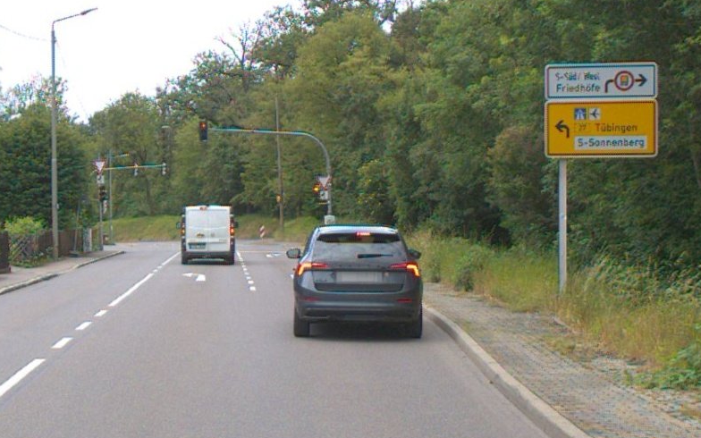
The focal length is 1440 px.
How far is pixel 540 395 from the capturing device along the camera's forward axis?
12.9m

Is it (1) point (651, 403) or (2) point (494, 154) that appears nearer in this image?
(1) point (651, 403)

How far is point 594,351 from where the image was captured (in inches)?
682

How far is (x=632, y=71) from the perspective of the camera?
27359mm

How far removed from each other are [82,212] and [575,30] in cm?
3920

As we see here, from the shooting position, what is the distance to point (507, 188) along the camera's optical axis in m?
44.5

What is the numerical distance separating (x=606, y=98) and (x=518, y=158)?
75.3 ft

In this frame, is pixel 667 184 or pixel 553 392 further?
pixel 667 184

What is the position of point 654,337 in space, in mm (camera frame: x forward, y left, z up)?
(15152, -3062, -1148)

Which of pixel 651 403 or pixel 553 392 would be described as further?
pixel 553 392

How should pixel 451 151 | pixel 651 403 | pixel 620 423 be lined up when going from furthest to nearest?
1. pixel 451 151
2. pixel 651 403
3. pixel 620 423

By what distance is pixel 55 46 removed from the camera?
5424 centimetres

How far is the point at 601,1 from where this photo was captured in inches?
1064

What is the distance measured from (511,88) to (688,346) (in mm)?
15123

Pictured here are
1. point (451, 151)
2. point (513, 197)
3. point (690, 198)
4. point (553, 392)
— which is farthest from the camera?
point (451, 151)

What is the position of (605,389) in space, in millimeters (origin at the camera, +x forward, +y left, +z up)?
(13248, -2259, -1446)

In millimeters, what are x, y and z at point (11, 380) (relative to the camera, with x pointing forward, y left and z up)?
(14338, 3418, -1557)

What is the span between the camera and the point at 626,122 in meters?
22.0

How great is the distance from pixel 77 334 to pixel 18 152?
40.0 meters

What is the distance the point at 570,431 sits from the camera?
10.7 m

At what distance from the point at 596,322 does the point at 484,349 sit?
2.69 m

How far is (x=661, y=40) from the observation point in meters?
28.5

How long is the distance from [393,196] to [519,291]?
49469mm
